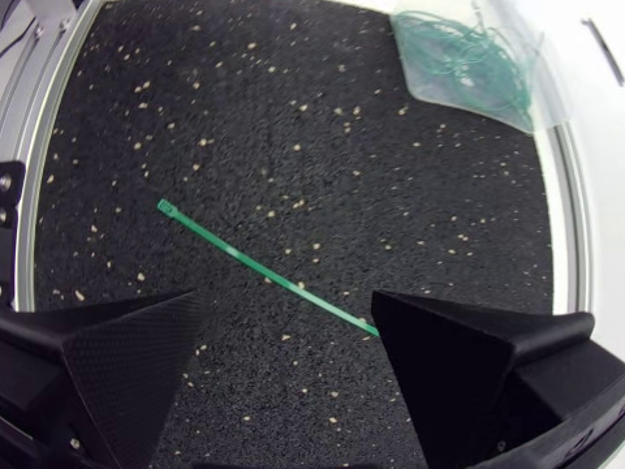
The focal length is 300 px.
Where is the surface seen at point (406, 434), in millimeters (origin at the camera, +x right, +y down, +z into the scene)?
(95, 196, 231)

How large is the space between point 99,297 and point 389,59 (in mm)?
360

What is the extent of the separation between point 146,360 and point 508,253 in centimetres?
34.5

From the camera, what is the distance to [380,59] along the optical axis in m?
0.27

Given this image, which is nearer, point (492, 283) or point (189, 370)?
point (189, 370)

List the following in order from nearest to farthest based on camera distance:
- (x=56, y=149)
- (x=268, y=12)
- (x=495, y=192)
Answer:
(x=56, y=149), (x=268, y=12), (x=495, y=192)

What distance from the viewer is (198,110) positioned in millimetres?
219

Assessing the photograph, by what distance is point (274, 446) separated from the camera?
202 mm

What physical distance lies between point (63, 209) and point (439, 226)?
1.103ft

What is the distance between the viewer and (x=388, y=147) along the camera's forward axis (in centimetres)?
25.7

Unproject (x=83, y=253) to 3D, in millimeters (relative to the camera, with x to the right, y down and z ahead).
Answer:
(-180, 18, 184)

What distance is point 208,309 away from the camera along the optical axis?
20.5cm

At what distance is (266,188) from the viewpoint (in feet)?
0.74

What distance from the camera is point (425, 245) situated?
0.26 m

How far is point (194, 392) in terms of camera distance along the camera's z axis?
19.4 cm

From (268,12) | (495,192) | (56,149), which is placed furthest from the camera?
(495,192)

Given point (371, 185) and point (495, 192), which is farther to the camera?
point (495, 192)

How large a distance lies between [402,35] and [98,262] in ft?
1.24

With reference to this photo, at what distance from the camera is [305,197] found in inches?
9.17

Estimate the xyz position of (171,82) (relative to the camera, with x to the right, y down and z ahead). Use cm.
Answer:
(-12.4, -13.4, 21.6)

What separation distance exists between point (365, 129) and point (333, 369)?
0.21 m

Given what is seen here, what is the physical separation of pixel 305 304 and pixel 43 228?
0.768 feet

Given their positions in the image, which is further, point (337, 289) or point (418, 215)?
point (418, 215)
